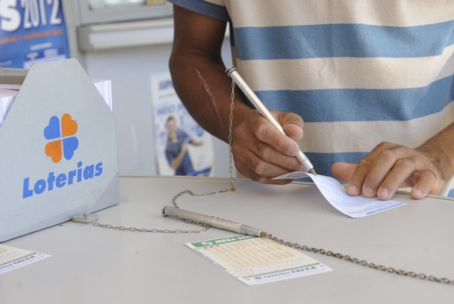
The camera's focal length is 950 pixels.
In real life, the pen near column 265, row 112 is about 0.16 m long.
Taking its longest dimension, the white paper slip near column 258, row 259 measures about 0.14 m.
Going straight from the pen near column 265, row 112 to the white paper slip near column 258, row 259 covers 0.25 m.
